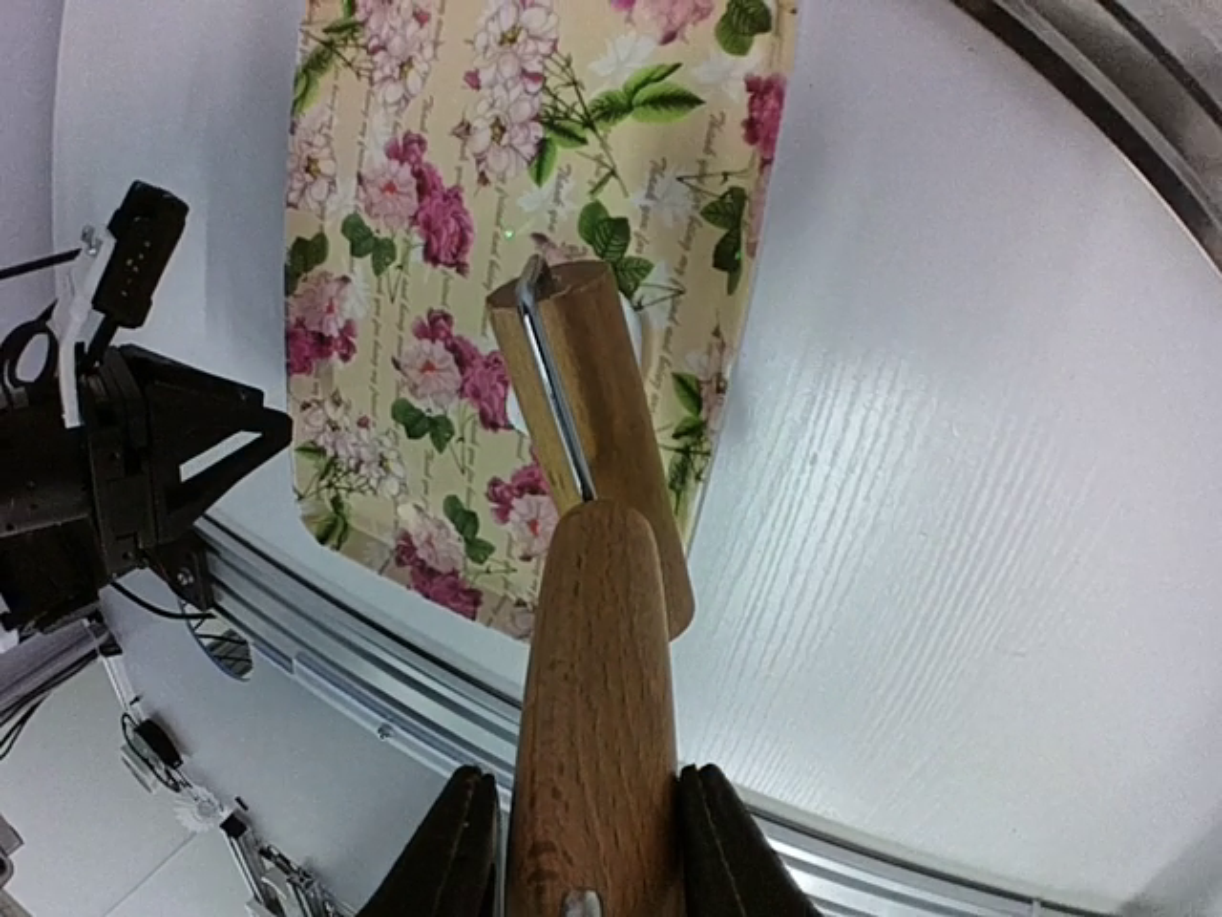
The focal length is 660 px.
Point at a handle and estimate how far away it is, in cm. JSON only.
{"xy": [592, 822], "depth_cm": 7.4}
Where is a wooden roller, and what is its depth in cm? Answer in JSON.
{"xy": [583, 316], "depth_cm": 13.6}
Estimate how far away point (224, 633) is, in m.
0.467
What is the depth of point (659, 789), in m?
0.082
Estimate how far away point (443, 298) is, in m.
0.266
